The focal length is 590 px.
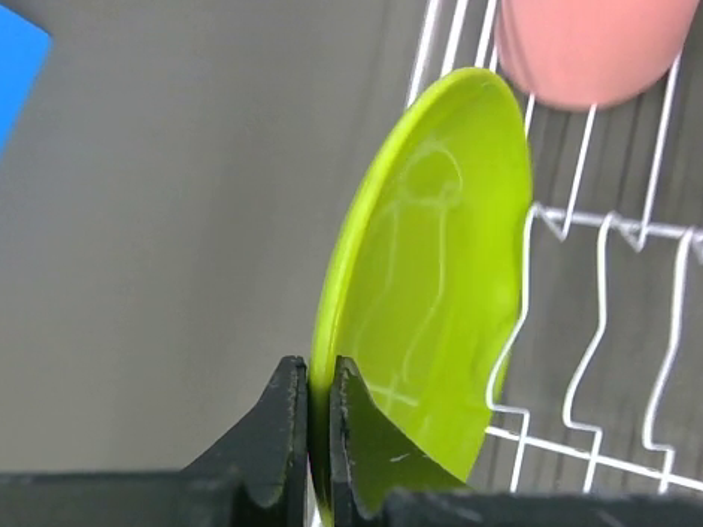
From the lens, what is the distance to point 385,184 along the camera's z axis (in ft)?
0.435

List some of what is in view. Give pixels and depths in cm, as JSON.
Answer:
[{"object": "matte pink cup", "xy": [594, 12], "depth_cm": 22.8}, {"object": "lime plate", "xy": [430, 266], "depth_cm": 20.3}]

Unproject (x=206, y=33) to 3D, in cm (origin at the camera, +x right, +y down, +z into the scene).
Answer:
(-9.3, -14.7, 37.6)

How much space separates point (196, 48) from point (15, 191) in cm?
16.2

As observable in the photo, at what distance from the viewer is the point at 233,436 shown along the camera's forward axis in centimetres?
9.2

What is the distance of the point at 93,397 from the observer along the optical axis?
356 millimetres

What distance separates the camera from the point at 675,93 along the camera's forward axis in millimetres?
296

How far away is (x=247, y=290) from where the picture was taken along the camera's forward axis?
0.342 m

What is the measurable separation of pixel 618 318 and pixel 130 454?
11.25 inches

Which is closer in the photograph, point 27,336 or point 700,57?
point 700,57

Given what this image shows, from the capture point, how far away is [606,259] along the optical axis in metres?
0.293

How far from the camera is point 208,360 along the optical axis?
0.341 m

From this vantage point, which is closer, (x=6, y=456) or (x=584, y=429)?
(x=584, y=429)

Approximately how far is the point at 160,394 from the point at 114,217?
0.393 feet

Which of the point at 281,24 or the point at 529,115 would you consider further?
the point at 281,24

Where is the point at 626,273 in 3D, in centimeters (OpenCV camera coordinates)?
(13.3, 0.5, 29.0)

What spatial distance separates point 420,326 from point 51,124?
0.325 meters

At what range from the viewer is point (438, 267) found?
20.7cm
